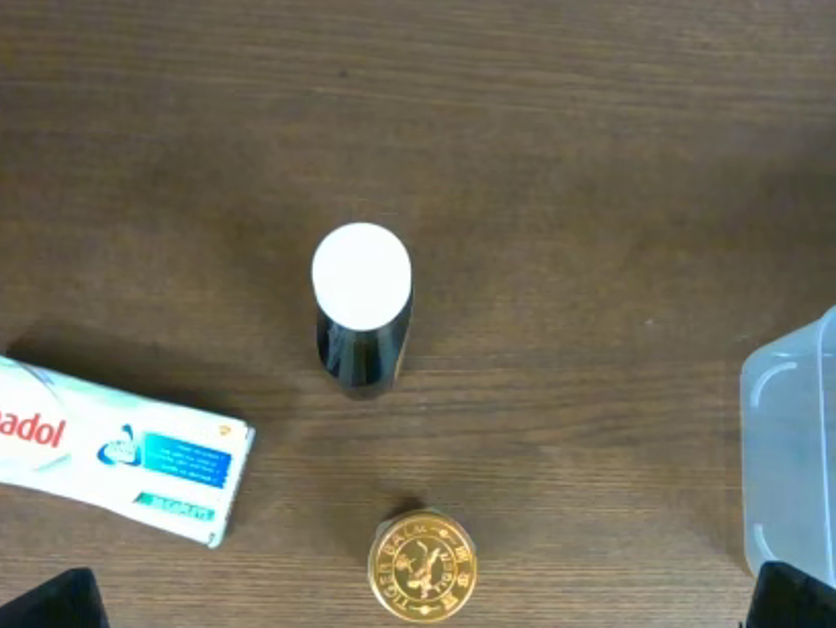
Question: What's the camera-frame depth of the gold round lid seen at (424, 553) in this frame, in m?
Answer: Maybe 0.244 m.

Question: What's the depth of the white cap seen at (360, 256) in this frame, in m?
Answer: Maybe 0.201 m.

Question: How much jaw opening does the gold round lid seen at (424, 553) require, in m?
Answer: It's about 0.039 m across.

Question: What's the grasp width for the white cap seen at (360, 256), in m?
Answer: About 0.029 m across.

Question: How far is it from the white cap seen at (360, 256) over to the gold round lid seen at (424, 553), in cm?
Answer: 11.2 cm

